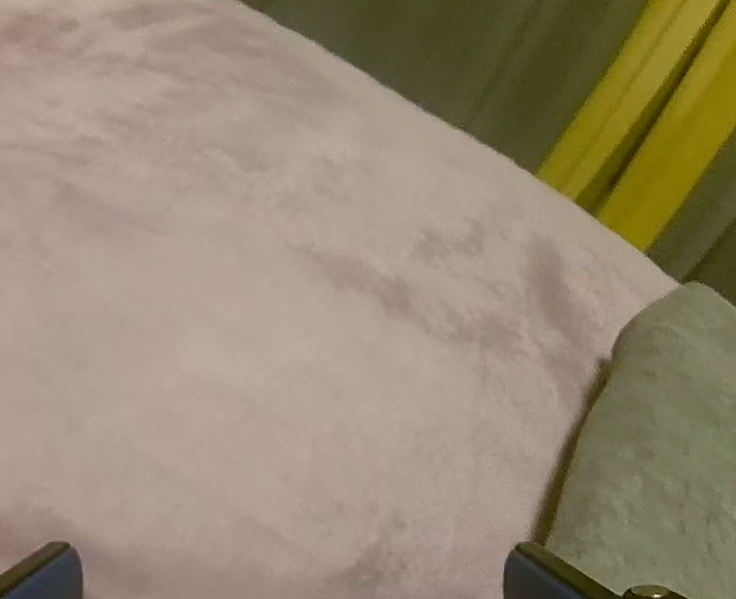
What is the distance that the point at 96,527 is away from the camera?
17.7cm

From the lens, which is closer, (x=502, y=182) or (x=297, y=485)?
(x=297, y=485)

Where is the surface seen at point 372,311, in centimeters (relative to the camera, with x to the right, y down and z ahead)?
(0.2, 0.5, 30.3)

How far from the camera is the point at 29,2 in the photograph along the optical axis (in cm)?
39.7

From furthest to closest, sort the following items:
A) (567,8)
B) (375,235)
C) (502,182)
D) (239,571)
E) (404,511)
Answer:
1. (567,8)
2. (502,182)
3. (375,235)
4. (404,511)
5. (239,571)

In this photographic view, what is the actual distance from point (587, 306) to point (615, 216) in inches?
34.84

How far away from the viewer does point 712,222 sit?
45.04 inches

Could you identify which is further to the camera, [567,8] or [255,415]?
[567,8]

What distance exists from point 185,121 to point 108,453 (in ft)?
0.693

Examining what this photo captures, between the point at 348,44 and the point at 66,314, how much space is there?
3.622 ft

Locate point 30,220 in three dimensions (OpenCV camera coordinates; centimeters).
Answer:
(-12.7, -3.2, 25.3)

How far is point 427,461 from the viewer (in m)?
0.253

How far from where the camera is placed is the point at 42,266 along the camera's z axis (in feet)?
0.783

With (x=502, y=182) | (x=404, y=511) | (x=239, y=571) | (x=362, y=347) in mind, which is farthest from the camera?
(x=502, y=182)

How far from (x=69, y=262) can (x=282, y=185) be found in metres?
0.129

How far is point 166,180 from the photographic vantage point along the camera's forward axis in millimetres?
309

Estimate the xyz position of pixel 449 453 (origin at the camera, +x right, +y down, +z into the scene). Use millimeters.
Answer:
(30, 56, 260)

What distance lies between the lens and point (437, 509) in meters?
0.237

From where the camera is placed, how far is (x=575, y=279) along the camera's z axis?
0.417m

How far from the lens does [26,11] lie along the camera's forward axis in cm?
38.4

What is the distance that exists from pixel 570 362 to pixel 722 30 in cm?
94.3

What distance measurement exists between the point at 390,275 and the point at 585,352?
11.3 centimetres

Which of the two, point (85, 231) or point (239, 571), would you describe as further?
point (85, 231)
